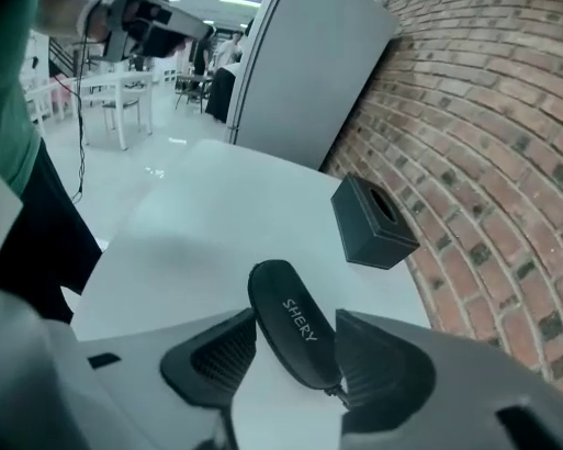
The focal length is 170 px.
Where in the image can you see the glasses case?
[289, 308]

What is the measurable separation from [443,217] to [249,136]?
33.48 inches

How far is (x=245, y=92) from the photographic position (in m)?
0.630

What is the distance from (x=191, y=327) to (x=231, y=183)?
30.8 cm

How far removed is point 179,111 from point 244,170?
342.5 cm

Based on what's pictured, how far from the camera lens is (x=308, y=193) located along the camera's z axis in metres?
0.417

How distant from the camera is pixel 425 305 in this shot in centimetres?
28.5

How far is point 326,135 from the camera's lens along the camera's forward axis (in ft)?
2.563

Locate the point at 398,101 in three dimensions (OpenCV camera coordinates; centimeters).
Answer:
(43.5, -47.8, 45.9)

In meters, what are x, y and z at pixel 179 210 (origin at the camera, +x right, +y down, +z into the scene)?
(-0.170, -0.025, 0.255)

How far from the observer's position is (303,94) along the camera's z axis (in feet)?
2.097

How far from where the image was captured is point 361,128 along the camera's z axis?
2.242ft

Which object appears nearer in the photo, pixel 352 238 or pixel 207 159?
pixel 352 238

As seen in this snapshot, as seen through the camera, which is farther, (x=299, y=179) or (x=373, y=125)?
(x=373, y=125)

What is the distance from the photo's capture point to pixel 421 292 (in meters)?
0.303

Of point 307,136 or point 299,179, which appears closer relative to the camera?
point 299,179

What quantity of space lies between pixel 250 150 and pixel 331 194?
10.87 inches

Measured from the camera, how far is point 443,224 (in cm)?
28.7
